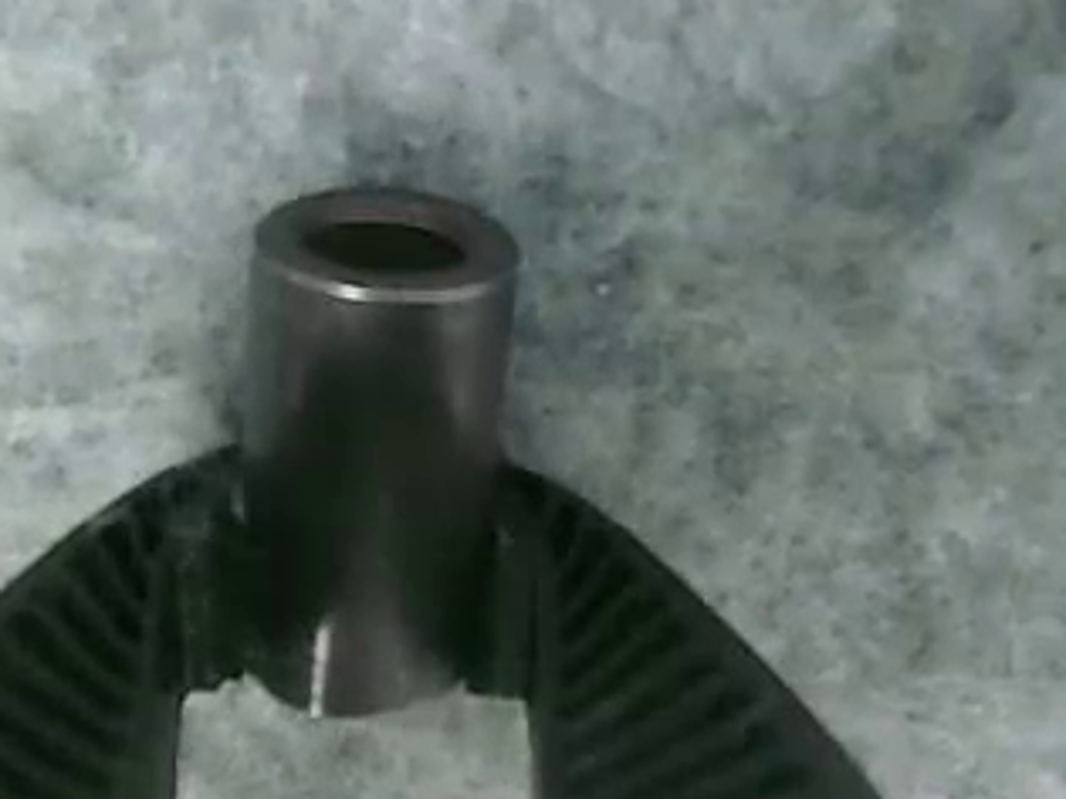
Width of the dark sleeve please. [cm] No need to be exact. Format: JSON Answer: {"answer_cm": 2}
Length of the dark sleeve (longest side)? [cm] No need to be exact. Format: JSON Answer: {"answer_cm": 4}
